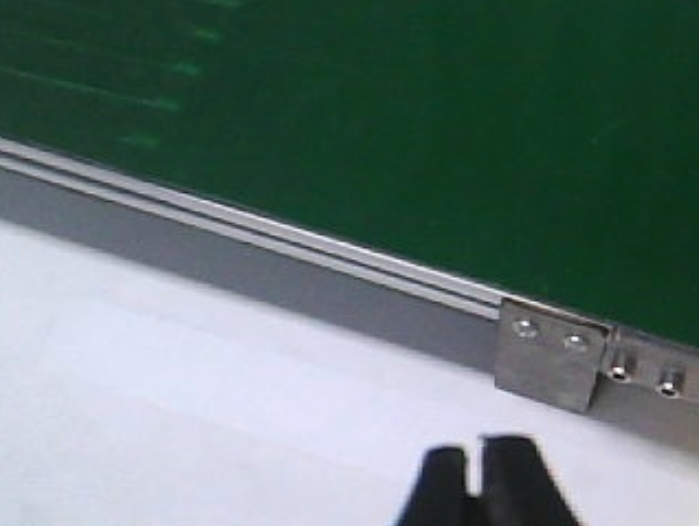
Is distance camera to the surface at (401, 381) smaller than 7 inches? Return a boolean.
false
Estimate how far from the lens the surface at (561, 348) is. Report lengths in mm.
329 millimeters.
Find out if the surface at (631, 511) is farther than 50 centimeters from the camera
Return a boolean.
false
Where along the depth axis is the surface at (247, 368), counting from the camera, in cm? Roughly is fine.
Looks like 39 centimeters.
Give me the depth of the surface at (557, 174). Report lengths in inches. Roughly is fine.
Depth: 13 inches.
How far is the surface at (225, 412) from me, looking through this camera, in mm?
The surface at (225, 412) sits about 386 millimeters away.
